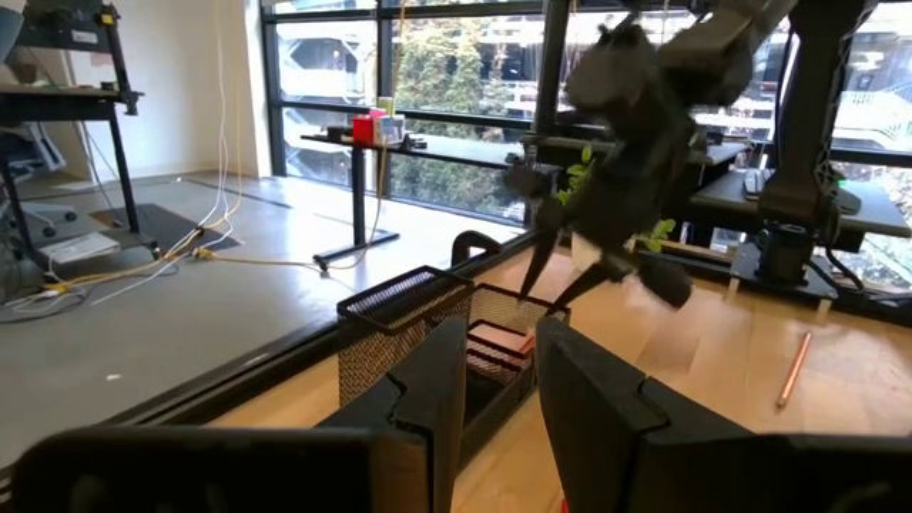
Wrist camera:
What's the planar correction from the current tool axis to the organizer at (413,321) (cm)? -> 4.5cm left; 10.2cm down.
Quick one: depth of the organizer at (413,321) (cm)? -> 33.9cm.
